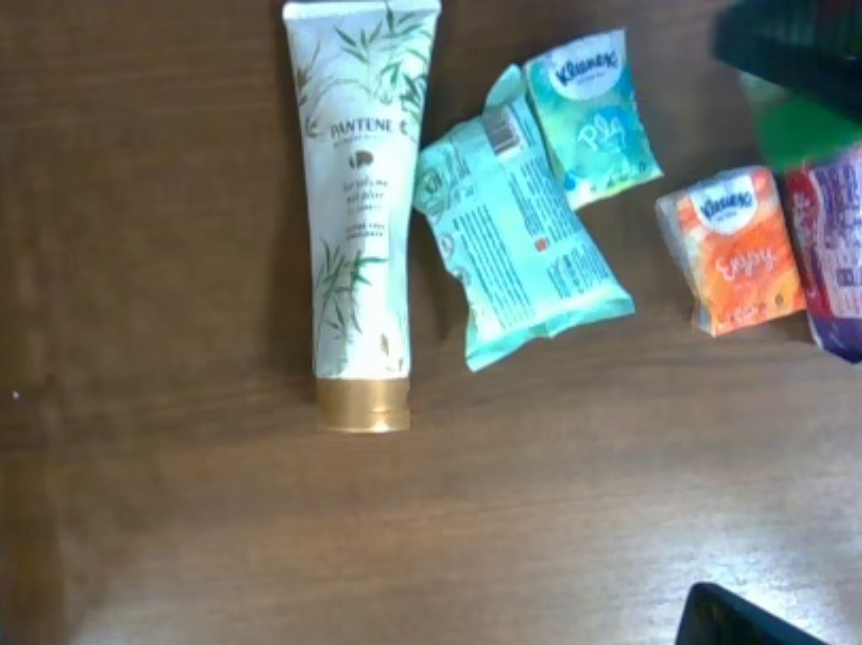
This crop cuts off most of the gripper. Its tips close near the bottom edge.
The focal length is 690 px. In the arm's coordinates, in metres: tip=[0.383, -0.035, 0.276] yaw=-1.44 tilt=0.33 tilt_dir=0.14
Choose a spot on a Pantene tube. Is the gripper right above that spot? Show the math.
Pantene tube: pixel (357, 41)
Where the gripper would land: (343, 389)
Offset right in the picture ≈ 0.005 m
Offset up in the picture ≈ 0.166 m
Picture right, in the arm's axes = (cos(yaw), sin(yaw)) = (cos(-1.44), sin(-1.44)) = (0.130, -0.991)
Picture up, in the arm's axes = (-sin(yaw), cos(yaw)) = (0.991, 0.130)
Move = offset right * picture right + offset up * picture up = 0.005 * (0.130, -0.991) + 0.166 * (0.991, 0.130) = (0.165, 0.017) m
Target = tip + move = (0.383, -0.035) + (0.165, 0.017) = (0.548, -0.018) m
Distance to move = sqrt(0.165^2 + 0.017^2) = 0.166 m
Lined up (within 0.02 m)? 0.166 >= 0.02, so no
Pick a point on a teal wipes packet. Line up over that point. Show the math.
Teal wipes packet: pixel (514, 242)
Where the gripper would land: (343, 389)
Offset right in the picture ≈ 0.080 m
Offset up in the picture ≈ 0.070 m
Picture right, in the arm's axes = (cos(yaw), sin(yaw)) = (cos(-1.44), sin(-1.44)) = (0.130, -0.991)
Picture up, in the arm's axes = (-sin(yaw), cos(yaw)) = (0.991, 0.130)
Move = offset right * picture right + offset up * picture up = 0.080 * (0.130, -0.991) + 0.070 * (0.991, 0.130) = (0.080, -0.070) m
Target = tip + move = (0.383, -0.035) + (0.080, -0.070) = (0.463, -0.105) m
Distance to move = sqrt(0.080^2 + (-0.070)^2) = 0.106 m
Lined up before moving (within 0.02 m)? 0.106 >= 0.02, so no
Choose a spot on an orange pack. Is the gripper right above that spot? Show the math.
Orange pack: pixel (720, 219)
Where the gripper would land: (343, 389)
Offset right in the picture ≈ 0.185 m
Offset up in the picture ≈ 0.085 m
Picture right, in the arm's axes = (cos(yaw), sin(yaw)) = (cos(-1.44), sin(-1.44)) = (0.130, -0.991)
Picture up, in the arm's axes = (-sin(yaw), cos(yaw)) = (0.991, 0.130)
Move = offset right * picture right + offset up * picture up = 0.185 * (0.130, -0.991) + 0.085 * (0.991, 0.130) = (0.108, -0.172) m
Target = tip + move = (0.383, -0.035) + (0.108, -0.172) = (0.491, -0.207) m
Distance to move = sqrt(0.108^2 + (-0.172)^2) = 0.203 m
Lined up (within 0.02 m)? 0.203 >= 0.02, so no
